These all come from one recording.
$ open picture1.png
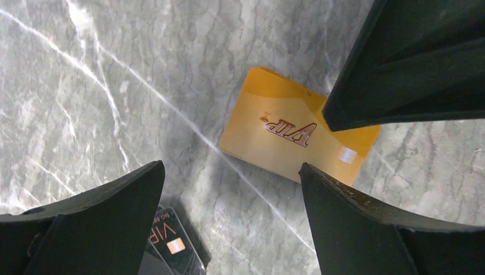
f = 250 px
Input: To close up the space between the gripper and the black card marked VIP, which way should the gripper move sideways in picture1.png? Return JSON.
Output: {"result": "left"}
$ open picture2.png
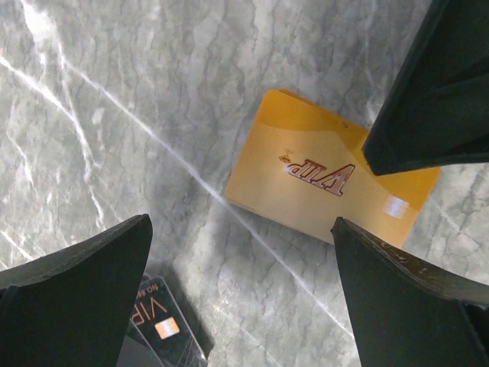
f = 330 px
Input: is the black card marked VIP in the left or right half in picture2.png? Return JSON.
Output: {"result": "left"}
